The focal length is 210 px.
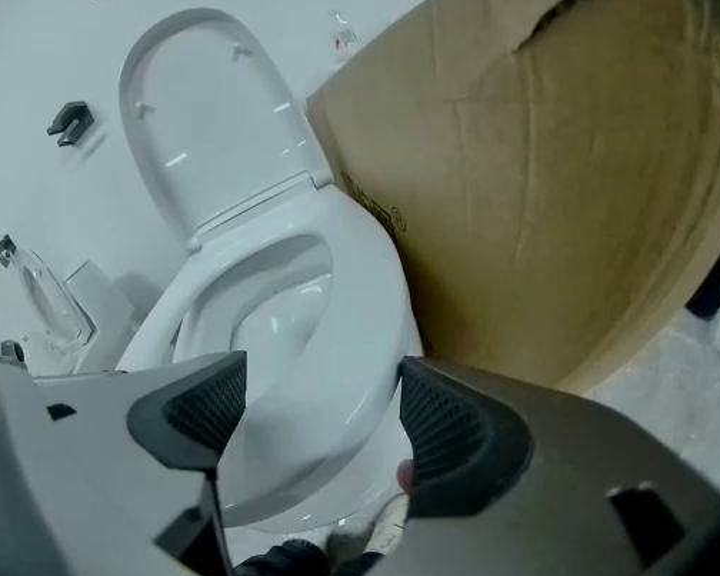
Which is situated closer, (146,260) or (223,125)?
(223,125)

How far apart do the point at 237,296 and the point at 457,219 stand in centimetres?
40.3

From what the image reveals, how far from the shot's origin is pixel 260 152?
38.1 cm

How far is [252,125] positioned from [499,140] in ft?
1.59

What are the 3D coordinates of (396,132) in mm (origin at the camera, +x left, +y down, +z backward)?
(-37, -136, -162)

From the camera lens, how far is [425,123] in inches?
4.83

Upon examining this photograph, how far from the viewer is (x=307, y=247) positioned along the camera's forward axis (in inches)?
15.33

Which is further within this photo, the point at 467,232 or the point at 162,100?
the point at 162,100

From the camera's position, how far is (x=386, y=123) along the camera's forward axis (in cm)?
16.8

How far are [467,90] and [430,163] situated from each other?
2.62 inches

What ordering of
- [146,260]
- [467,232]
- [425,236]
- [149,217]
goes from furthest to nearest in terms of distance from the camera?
[146,260] → [149,217] → [425,236] → [467,232]

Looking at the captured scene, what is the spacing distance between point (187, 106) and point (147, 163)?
6.21 inches

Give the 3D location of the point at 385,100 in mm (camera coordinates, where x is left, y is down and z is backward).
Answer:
(-28, -161, -148)

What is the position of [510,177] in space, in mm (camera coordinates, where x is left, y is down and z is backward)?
(-75, -50, -88)

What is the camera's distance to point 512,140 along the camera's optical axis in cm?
7.5

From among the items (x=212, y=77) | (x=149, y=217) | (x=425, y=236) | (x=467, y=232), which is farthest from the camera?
(x=149, y=217)

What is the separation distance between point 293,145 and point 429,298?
41.5 cm

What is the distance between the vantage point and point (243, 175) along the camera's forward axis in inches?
15.51

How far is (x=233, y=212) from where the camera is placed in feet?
1.35

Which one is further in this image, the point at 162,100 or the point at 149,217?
the point at 149,217

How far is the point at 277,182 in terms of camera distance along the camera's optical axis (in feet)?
1.40

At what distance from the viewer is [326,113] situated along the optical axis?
0.33 metres

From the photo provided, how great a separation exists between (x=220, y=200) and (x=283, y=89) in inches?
11.23
